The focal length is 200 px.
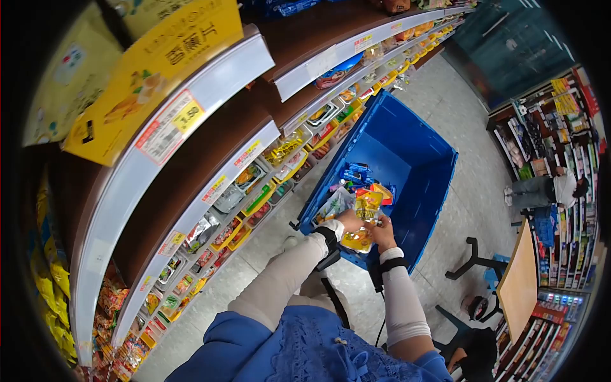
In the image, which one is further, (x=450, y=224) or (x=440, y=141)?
(x=450, y=224)

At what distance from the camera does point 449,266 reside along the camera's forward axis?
1358mm

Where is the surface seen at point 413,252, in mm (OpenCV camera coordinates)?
(407, 227, 704)

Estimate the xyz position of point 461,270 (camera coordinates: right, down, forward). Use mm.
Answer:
(1292, 646, 1267)

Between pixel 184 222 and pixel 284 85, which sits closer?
pixel 284 85

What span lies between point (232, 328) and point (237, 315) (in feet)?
0.057

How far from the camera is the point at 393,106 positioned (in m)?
0.647

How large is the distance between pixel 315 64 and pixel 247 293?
1.178 ft

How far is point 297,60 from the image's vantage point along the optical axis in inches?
9.26

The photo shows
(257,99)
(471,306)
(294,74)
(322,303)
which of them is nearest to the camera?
(294,74)

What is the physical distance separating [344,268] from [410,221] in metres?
0.631

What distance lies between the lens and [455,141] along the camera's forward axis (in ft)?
4.704

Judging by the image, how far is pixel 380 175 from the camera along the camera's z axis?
874mm

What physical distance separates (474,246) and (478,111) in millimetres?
1549

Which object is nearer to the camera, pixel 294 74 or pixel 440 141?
pixel 294 74

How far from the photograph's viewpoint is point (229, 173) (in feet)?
1.095

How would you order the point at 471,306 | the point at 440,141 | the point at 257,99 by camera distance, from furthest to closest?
the point at 471,306 > the point at 440,141 > the point at 257,99

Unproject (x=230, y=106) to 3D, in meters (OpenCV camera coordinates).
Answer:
(-0.173, -0.190, 0.347)

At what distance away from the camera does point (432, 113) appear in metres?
1.446

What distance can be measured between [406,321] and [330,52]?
53.1 cm

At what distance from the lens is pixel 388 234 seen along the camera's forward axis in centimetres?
47.8

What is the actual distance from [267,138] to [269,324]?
1.019ft

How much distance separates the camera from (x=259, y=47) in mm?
143
